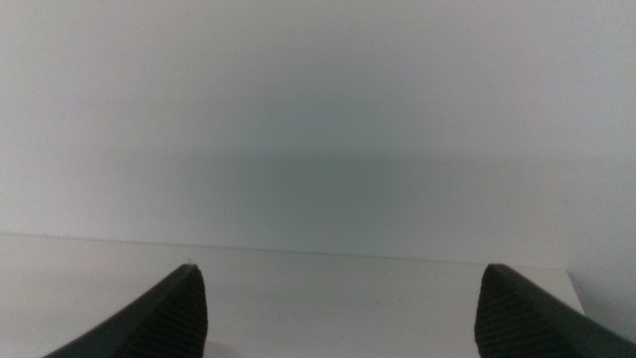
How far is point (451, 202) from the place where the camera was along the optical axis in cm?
62.0

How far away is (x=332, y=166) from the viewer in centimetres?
62.6

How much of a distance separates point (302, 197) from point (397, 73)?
22.3 centimetres

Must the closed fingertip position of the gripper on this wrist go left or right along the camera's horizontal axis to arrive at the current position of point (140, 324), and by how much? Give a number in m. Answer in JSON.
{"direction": "left", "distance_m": 0.040}

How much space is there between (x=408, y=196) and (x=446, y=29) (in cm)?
22.4

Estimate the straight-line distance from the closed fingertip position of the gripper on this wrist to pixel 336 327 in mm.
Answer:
478

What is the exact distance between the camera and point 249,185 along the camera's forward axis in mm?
664

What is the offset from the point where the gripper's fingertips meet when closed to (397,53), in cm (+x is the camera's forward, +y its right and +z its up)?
(42.5, 9.6, 18.7)

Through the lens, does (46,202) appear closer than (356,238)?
No

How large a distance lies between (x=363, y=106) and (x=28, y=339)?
526 millimetres

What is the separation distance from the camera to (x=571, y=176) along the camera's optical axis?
1.880 feet

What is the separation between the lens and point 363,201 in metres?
0.64

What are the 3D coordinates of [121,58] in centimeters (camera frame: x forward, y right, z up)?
(61.2, -25.7, 16.7)

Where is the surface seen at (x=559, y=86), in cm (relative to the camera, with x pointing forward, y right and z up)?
(52.7, 29.0, 11.1)

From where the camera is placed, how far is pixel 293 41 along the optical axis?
0.56 metres

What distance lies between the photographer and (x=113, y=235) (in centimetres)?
76.3

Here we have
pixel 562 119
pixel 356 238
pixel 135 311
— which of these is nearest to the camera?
pixel 135 311

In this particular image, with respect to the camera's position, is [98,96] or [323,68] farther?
[98,96]

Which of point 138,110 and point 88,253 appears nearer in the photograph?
point 138,110

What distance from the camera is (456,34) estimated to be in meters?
0.52

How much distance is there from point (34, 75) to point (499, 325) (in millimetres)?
722

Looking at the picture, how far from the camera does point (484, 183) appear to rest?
1.964ft

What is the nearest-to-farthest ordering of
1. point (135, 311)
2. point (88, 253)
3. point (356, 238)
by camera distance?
point (135, 311), point (356, 238), point (88, 253)

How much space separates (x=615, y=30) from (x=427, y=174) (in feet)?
0.86

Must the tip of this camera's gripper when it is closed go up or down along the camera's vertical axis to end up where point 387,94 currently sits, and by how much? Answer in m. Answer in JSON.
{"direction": "up", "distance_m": 0.141}

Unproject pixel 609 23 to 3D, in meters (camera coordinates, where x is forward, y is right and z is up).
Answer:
(0.490, 0.325, 0.172)

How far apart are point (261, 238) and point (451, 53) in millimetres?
385
